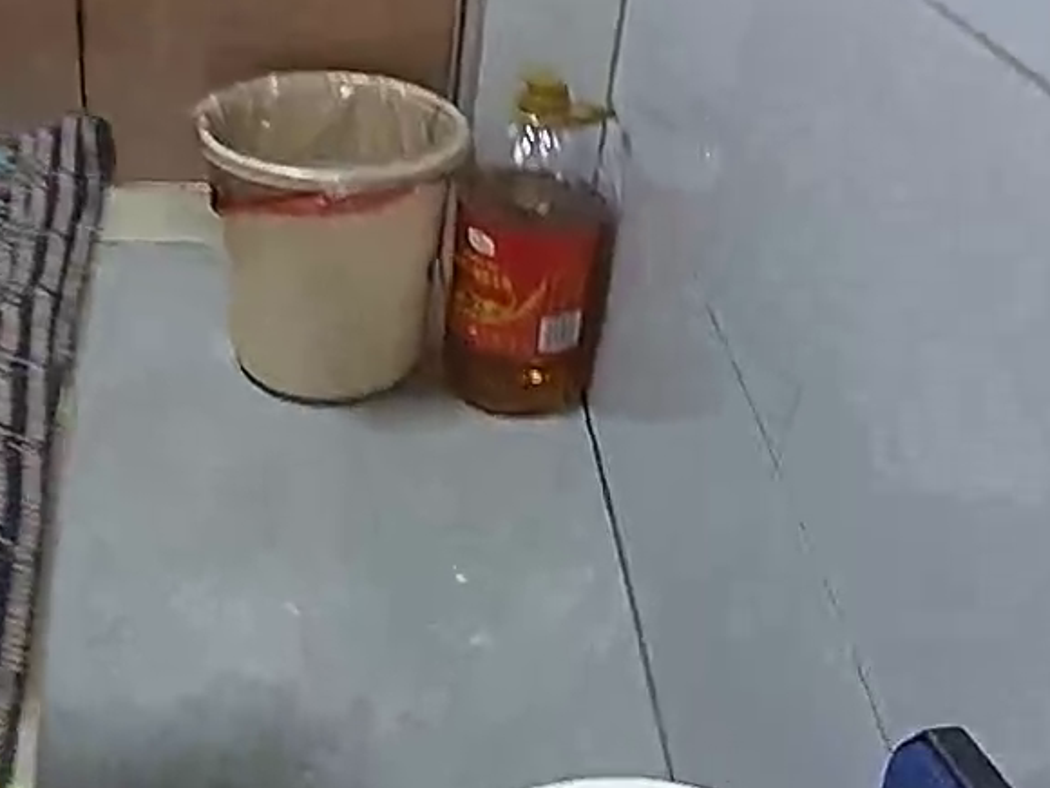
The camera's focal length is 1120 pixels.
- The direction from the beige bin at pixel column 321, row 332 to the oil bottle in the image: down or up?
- up
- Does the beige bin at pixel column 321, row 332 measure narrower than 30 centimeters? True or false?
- true
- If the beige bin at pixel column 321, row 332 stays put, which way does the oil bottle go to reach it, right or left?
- left
